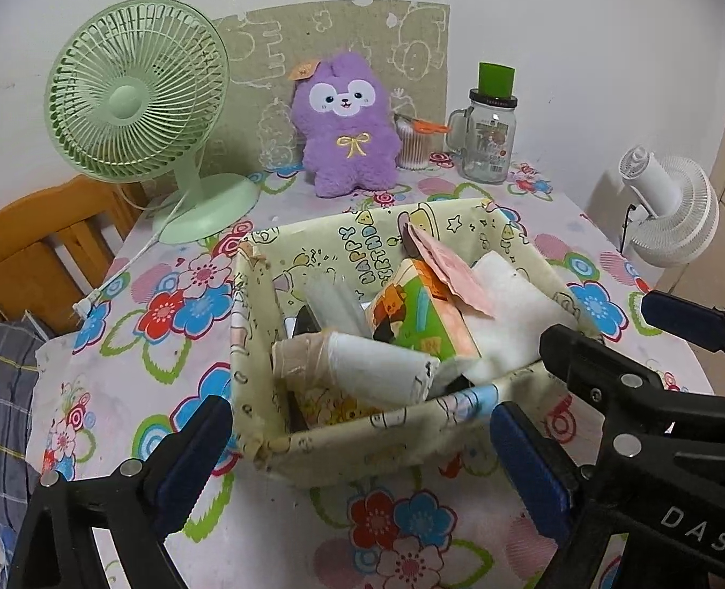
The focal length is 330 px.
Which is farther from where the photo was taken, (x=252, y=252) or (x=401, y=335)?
(x=252, y=252)

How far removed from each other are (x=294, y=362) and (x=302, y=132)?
0.364m

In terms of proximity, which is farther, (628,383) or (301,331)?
(301,331)

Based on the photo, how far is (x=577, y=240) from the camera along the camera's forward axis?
368 millimetres

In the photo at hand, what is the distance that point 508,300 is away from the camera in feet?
0.601

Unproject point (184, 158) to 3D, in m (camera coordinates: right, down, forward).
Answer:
(-0.206, -0.160, 0.319)

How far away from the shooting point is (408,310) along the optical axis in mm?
183

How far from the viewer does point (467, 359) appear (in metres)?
0.159

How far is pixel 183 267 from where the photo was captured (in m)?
0.358

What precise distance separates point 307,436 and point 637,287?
0.416 meters

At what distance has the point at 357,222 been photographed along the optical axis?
23.2 cm

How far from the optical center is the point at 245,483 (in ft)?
0.628

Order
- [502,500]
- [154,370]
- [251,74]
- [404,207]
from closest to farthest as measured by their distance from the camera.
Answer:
[502,500] < [404,207] < [154,370] < [251,74]

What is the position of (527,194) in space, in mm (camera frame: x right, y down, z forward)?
(254, -156, 448)

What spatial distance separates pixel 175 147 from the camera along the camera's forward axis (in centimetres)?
29.4

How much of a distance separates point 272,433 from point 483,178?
46.1 cm

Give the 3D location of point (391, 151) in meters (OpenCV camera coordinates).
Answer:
(0.041, -0.200, 0.430)

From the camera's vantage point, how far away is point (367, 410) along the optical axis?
181 millimetres

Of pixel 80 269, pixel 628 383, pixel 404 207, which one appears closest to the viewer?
pixel 628 383

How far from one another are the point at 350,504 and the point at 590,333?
7.09 inches

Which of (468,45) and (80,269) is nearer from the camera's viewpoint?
(468,45)

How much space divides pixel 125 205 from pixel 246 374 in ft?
1.705

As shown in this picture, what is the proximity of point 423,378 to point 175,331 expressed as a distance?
0.257 meters
